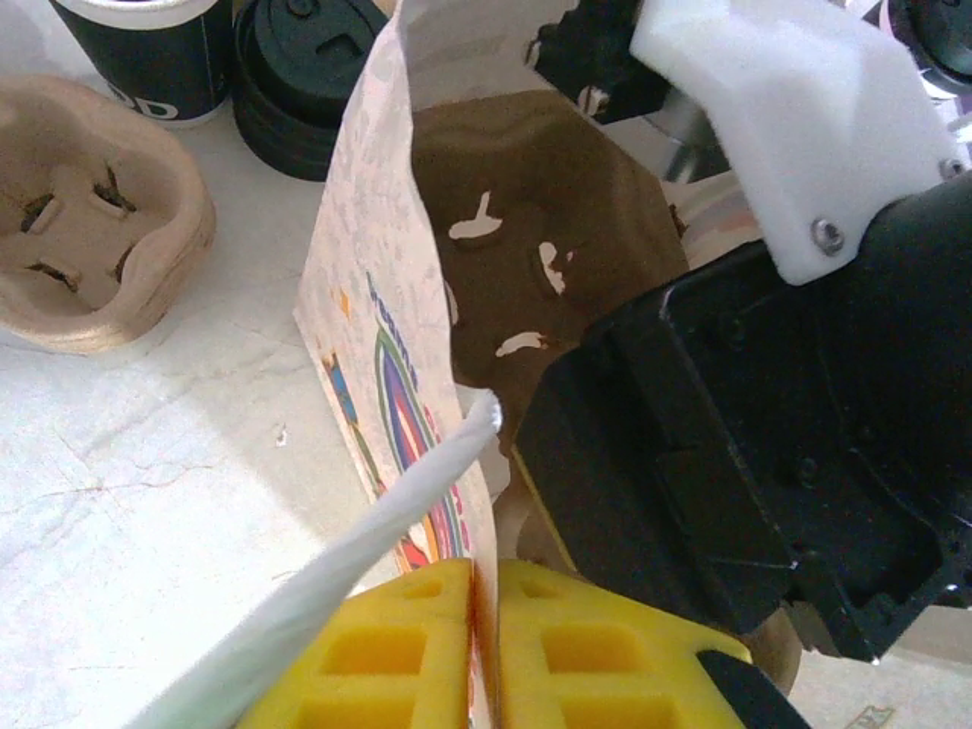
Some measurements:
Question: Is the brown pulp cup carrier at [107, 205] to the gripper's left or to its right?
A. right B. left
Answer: B.

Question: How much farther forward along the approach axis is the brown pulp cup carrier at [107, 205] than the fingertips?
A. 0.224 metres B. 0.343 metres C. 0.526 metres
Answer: A.

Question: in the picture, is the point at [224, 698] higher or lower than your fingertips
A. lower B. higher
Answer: A.

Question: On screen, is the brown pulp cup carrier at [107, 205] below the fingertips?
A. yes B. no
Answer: B.

